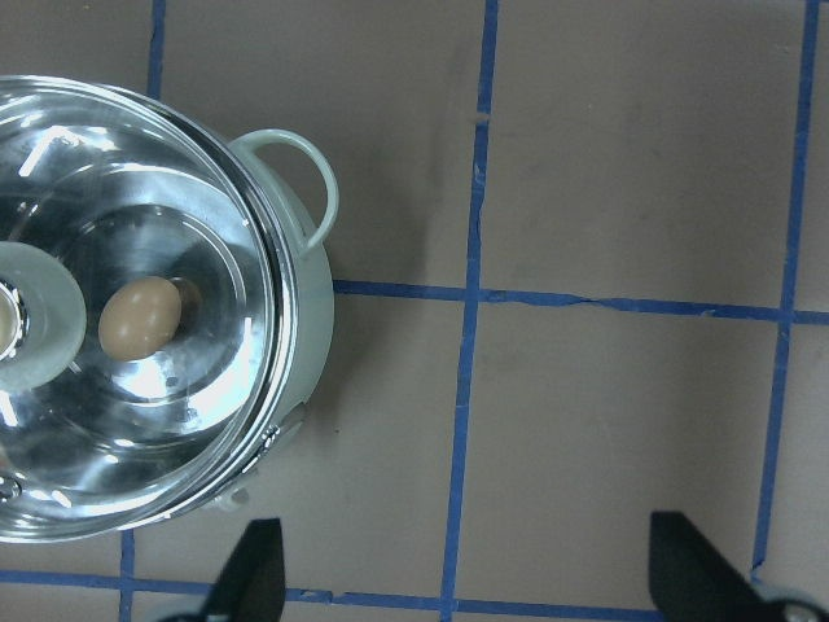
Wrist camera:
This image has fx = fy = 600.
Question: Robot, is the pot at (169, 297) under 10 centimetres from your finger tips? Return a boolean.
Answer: False

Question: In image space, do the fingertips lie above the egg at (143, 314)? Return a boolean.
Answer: False.

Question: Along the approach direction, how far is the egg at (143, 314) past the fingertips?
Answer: 21.0 centimetres.

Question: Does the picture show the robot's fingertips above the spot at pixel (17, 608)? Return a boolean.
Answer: True.

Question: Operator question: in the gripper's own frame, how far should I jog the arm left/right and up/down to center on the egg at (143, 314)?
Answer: Left: 18.0 centimetres / up: 3.7 centimetres.

